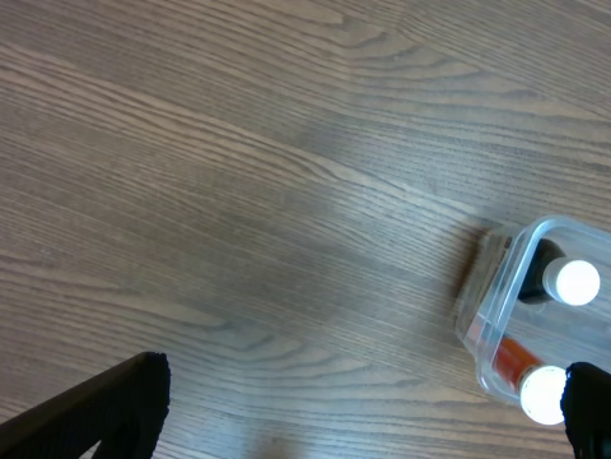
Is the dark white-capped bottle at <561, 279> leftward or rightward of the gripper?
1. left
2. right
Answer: 2
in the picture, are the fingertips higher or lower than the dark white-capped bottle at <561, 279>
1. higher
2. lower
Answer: 2
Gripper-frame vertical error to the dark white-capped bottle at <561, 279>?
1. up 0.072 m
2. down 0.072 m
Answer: 2
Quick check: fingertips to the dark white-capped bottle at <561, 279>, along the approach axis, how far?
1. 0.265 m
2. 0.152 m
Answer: 2
